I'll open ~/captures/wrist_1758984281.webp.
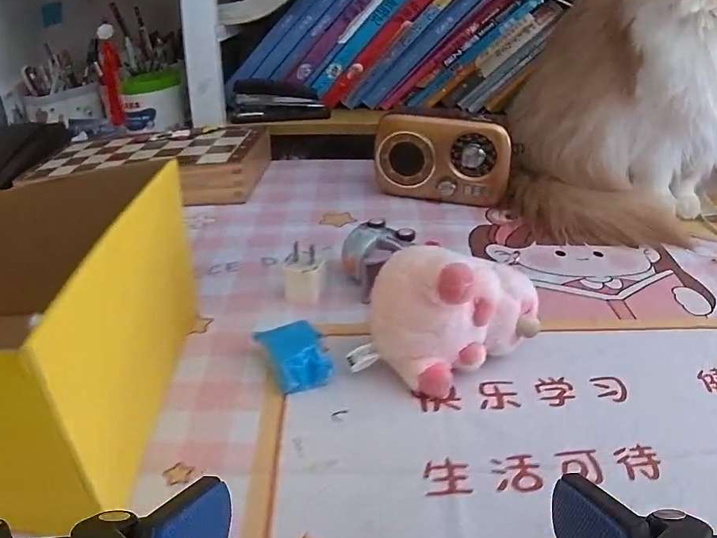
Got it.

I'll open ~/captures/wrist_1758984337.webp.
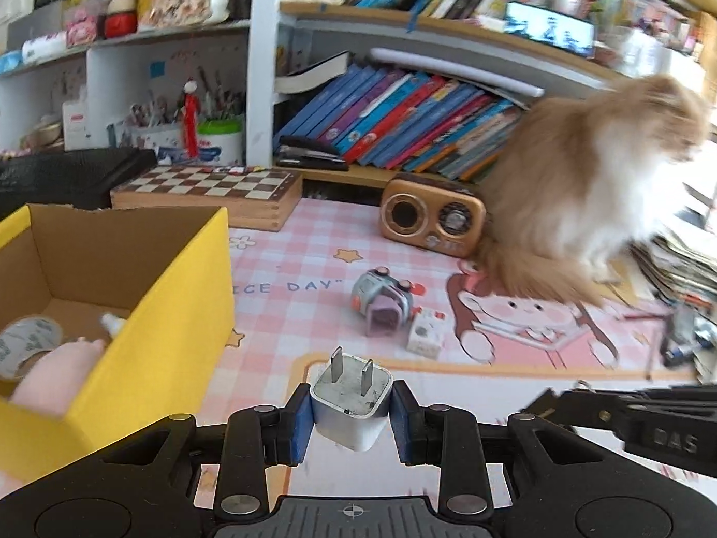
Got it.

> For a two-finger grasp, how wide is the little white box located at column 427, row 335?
3.6 centimetres
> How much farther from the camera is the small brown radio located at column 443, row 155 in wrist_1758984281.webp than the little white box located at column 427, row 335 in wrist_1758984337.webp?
21.8 centimetres
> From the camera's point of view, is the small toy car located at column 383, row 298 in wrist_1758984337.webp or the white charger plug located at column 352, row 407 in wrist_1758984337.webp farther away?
the small toy car
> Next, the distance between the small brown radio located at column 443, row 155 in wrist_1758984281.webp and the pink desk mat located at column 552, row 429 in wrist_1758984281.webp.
33.6 centimetres
